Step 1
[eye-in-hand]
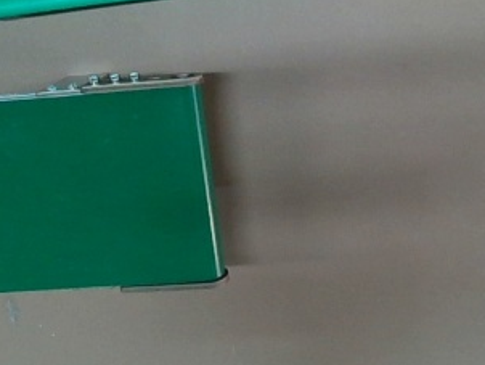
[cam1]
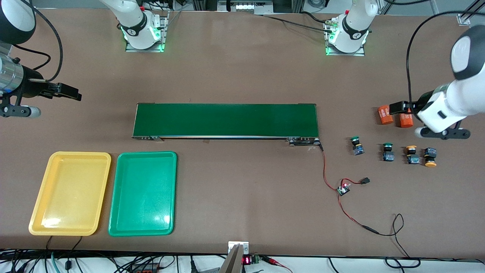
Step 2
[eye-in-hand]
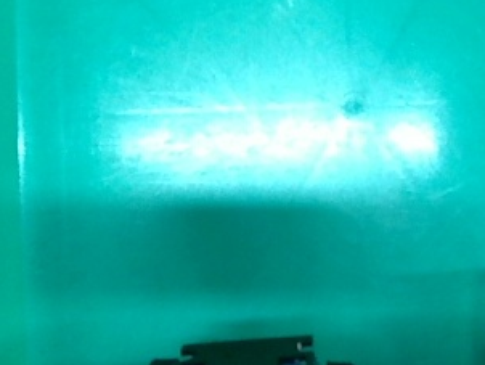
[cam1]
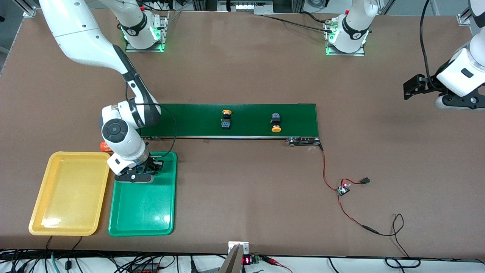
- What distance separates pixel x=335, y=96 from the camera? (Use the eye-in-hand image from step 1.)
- 48.6cm.
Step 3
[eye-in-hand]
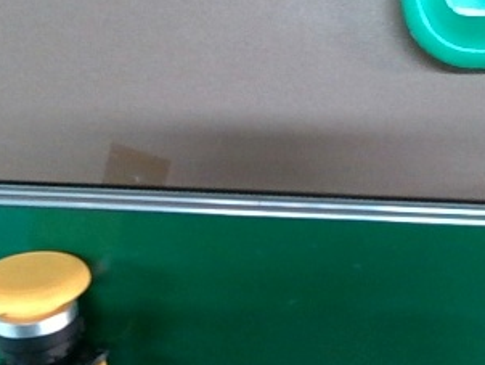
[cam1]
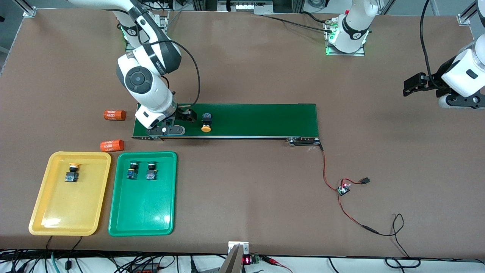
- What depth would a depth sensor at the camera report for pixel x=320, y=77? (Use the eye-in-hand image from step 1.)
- 48.2cm.
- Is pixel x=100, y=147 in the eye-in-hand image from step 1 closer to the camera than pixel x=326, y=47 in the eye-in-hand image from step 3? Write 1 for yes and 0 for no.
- 0
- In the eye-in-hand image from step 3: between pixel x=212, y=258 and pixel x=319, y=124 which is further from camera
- Pixel x=319, y=124.
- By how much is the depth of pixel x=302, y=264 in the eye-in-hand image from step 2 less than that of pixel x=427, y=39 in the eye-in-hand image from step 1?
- 26.3cm.
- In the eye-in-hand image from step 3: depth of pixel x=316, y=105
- 28.3cm.
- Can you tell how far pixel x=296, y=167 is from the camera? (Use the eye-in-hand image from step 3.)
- 29.0cm.
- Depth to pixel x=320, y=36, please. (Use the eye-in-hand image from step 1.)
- 47.1cm.
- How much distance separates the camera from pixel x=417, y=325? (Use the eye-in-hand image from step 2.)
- 19.7cm.
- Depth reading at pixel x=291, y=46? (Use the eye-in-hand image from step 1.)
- 47.6cm.
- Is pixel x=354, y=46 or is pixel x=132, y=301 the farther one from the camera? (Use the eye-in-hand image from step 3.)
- Pixel x=354, y=46.
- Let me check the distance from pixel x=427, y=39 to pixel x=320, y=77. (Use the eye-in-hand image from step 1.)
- 8.7cm.
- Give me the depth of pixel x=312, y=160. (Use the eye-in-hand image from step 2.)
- 19.8cm.
